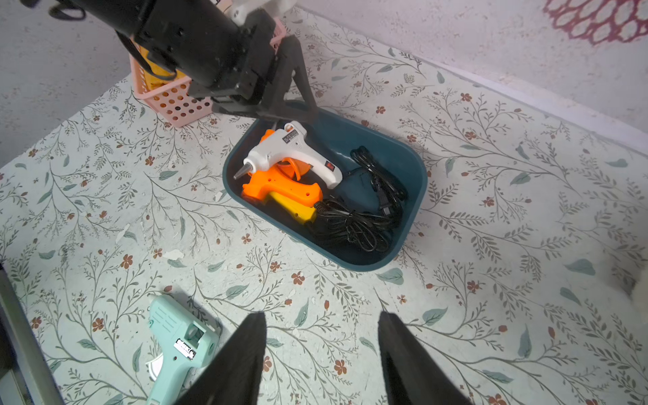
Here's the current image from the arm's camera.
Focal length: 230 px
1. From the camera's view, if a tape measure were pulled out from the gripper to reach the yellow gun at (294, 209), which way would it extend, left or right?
Left
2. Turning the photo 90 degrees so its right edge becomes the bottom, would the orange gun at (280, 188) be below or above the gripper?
Above
